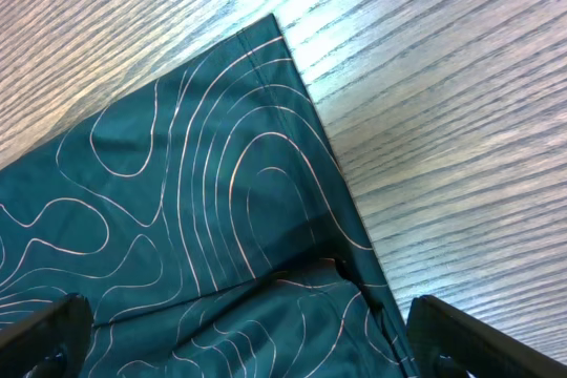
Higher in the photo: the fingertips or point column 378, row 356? the fingertips
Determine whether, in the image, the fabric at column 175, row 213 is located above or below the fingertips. above
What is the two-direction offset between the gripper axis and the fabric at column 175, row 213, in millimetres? left 46, then down 31
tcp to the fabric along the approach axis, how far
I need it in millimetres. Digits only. 113
